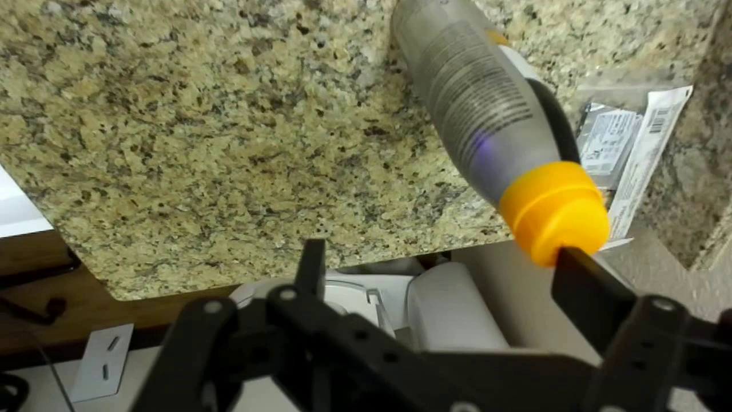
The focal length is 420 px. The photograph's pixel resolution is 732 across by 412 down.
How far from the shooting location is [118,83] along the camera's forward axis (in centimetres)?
29.1

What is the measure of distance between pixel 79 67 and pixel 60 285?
62.17 inches

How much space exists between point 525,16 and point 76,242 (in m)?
0.41

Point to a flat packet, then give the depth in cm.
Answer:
(607,140), 35.0 cm

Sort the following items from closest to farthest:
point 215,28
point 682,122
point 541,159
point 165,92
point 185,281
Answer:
point 541,159 < point 215,28 < point 165,92 < point 682,122 < point 185,281

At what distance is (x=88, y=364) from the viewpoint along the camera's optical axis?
58.85 inches

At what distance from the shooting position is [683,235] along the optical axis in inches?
14.57

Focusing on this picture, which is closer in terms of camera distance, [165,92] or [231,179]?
[165,92]

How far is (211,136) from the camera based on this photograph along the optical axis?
32.4 centimetres

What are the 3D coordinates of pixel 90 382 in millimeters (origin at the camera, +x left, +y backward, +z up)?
(941, -1438, -596)

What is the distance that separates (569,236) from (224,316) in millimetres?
119

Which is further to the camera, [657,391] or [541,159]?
[541,159]

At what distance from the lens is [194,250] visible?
0.40 meters

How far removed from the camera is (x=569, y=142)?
0.549ft

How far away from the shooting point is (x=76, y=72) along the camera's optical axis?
0.28 metres

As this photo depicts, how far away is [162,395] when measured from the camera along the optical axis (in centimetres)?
7.9

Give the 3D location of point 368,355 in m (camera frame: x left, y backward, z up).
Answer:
(0.000, -0.084, -0.030)

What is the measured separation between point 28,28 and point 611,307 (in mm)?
346
